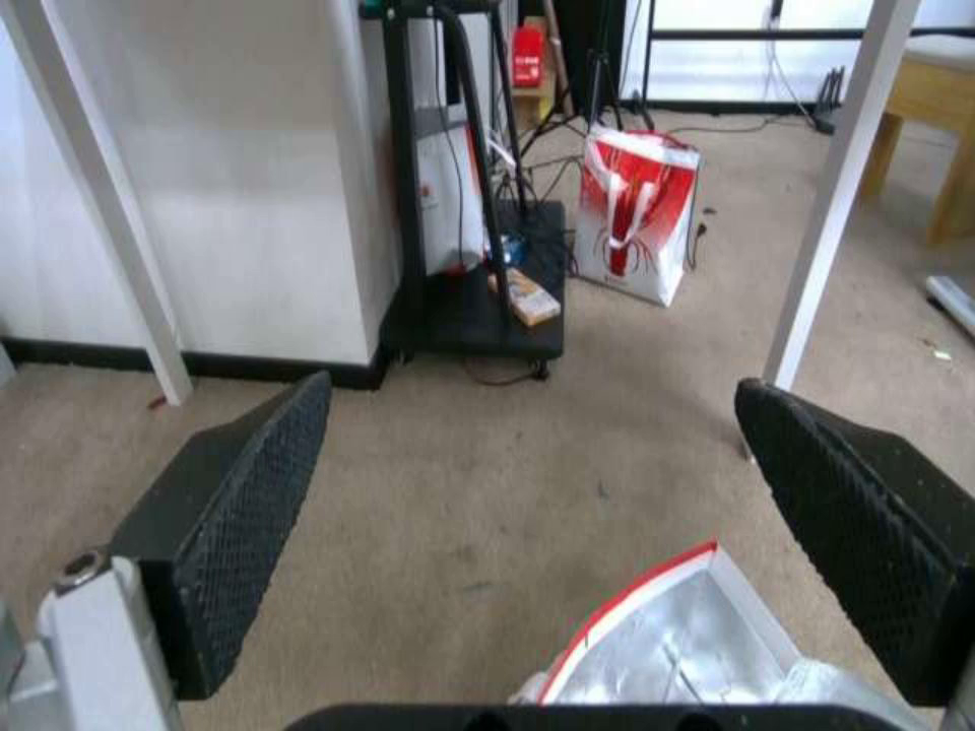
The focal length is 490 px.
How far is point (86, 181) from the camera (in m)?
0.826
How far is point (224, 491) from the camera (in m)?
0.077
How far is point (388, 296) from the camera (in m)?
1.150
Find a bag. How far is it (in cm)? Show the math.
Pixel: (638, 174)
Edges: (579, 208), (690, 223)
Apparent size = sqrt((690 - 579)^2 + (223 - 208)^2) = 112 px
Physical size ≈ 28.2 cm
Distance = focal length * physical size / apparent size = 490 * 28.2 / 112 = 123.4 cm
